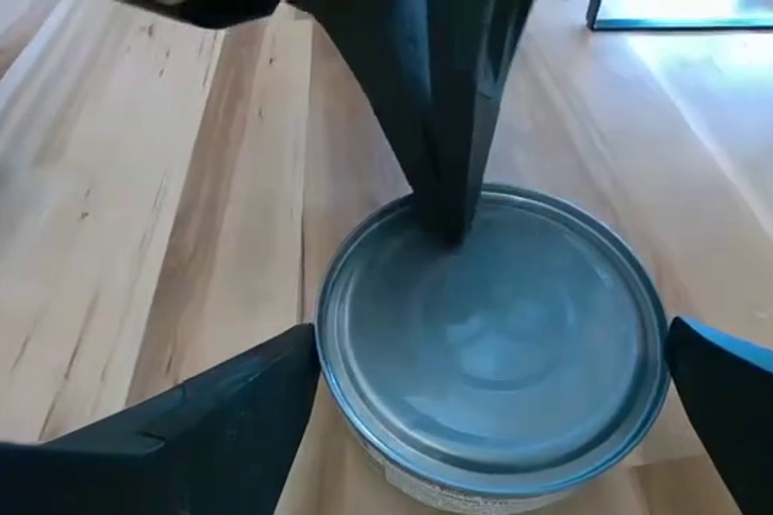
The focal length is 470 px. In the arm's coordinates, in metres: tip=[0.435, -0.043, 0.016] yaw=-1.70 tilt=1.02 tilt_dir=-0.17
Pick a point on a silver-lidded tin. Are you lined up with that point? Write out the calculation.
Silver-lidded tin: pixel (490, 338)
Spot straight below the gripper: (499, 347)
Gap right in the picture ≈ -0.002 m
Gap up in the picture ≈ 0.002 m
Picture right, in the arm's axes = (cos(yaw), sin(yaw)) = (cos(-1.70), sin(-1.70)) = (-0.129, -0.992)
Picture up, in the arm's axes = (-sin(yaw), cos(yaw)) = (0.992, -0.129)
Move = gap right × picture right + gap up × picture up = -0.002 × (-0.129, -0.992) + 0.002 × (0.992, -0.129) = (0.002, 0.002) m
Goal = tip + move = (0.435, -0.043) + (0.002, 0.002) = (0.437, -0.041) m
Length of the move = √(0.002² + 0.002²) = 0.003 m
Lined up (within 0.02 m)? 0.003 < 0.02, so yes
